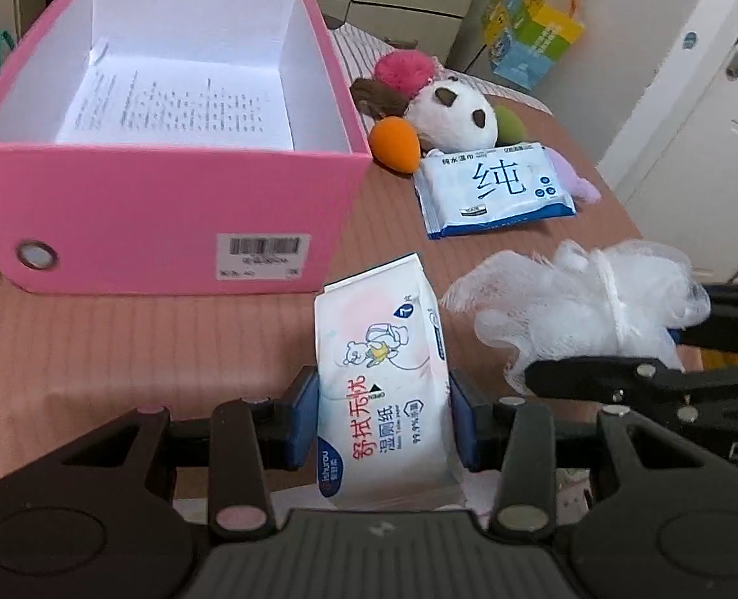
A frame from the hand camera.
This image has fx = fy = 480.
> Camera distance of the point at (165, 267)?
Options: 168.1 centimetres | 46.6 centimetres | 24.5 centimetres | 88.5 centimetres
24.5 centimetres
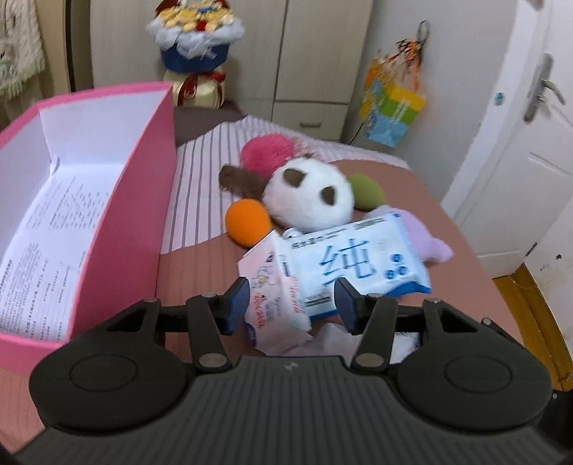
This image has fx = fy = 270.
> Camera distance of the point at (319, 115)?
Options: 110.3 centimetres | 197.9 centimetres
110.3 centimetres
